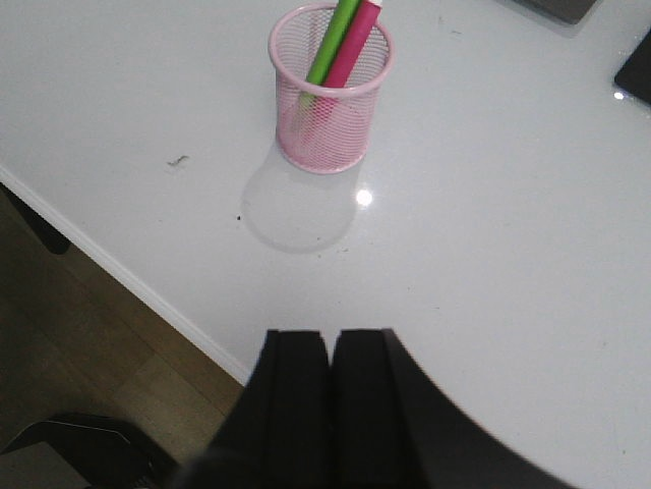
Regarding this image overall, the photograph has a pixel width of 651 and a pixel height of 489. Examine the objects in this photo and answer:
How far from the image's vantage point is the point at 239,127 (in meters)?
0.438

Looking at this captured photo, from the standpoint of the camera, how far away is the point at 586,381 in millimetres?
355

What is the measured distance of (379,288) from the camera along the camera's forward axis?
37.6 centimetres

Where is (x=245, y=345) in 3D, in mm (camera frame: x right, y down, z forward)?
(-53, 79, 349)

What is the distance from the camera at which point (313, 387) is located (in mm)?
95

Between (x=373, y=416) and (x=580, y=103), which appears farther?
(x=580, y=103)

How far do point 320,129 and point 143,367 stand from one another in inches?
35.73

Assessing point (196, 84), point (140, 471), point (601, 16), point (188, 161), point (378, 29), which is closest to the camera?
point (378, 29)

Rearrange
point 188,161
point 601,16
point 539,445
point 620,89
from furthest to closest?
point 601,16 > point 620,89 > point 188,161 > point 539,445

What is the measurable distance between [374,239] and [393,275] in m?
0.032

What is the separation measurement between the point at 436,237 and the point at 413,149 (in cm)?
8.7

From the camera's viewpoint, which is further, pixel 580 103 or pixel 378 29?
pixel 580 103

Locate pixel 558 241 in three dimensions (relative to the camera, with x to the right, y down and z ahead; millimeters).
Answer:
(190, 7, 406)

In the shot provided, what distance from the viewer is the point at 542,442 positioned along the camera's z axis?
1.095ft

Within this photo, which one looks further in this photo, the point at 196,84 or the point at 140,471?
the point at 140,471

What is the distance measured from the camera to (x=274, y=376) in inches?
3.84

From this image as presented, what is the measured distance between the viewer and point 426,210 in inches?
16.19

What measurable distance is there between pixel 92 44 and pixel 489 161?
379mm

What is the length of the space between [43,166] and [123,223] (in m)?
0.087

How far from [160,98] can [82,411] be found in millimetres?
861

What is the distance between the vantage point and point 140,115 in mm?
436

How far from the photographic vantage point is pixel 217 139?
0.430 m

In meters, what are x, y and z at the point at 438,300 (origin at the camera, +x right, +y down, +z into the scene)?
(0.087, 0.050, 0.376)
